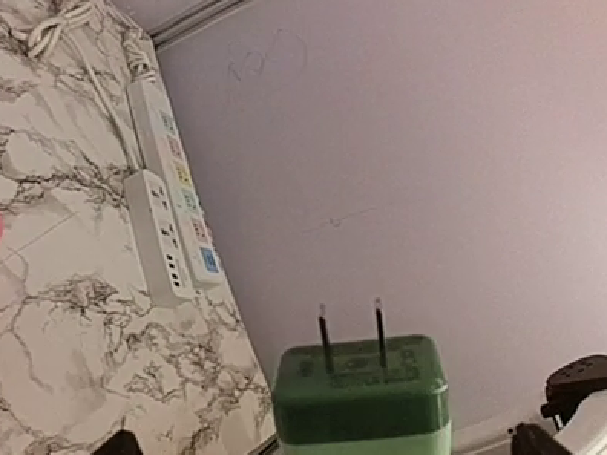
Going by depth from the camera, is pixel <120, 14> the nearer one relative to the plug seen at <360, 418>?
no

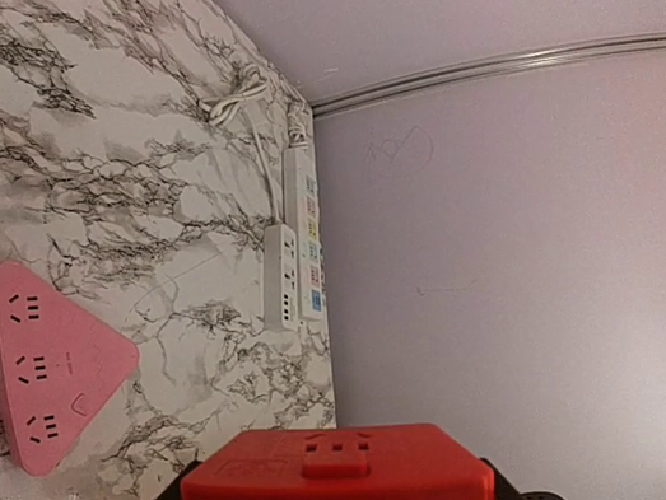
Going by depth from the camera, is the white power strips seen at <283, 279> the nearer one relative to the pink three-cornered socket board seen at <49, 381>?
no

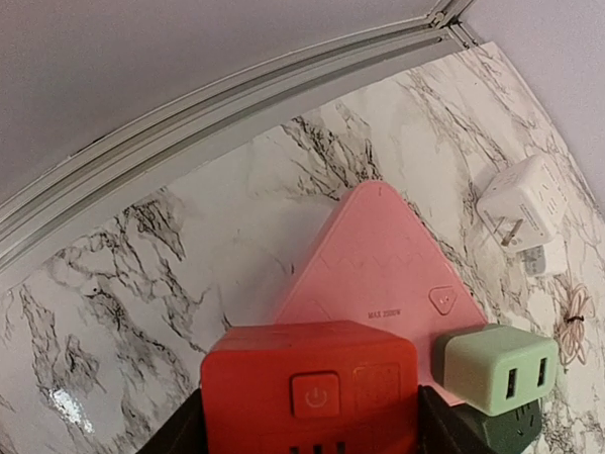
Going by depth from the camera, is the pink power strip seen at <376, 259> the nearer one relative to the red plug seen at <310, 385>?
no

